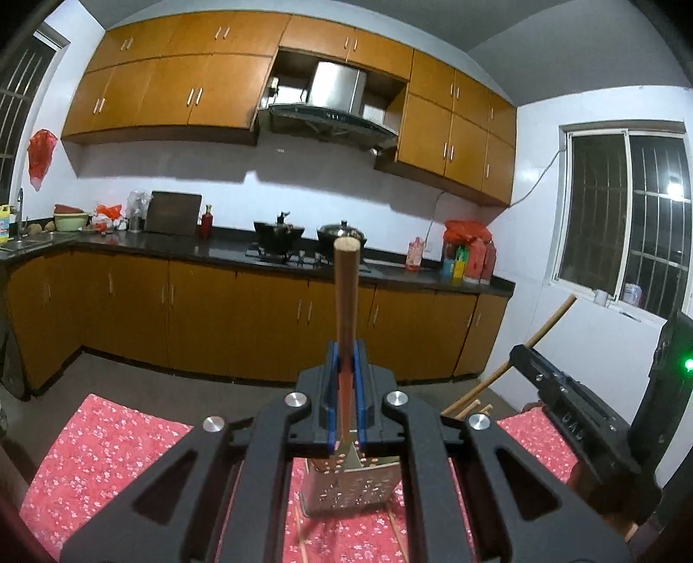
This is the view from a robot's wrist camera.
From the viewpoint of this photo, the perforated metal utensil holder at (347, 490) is 0.9 feet away.
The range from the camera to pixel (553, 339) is 4.6 feet.
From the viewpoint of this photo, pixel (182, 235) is 5.1 feet away.
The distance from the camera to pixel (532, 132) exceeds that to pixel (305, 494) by 4.2 feet.
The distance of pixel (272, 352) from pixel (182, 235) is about 3.3 feet.
